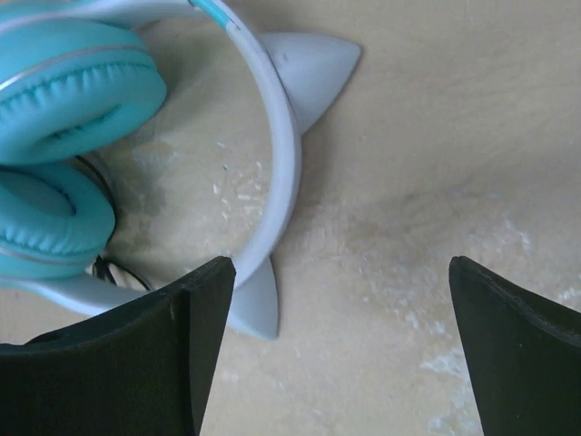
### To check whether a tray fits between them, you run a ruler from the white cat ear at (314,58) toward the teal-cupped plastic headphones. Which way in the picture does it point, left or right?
left

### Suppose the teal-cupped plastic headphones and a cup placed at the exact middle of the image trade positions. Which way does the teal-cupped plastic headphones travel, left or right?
right

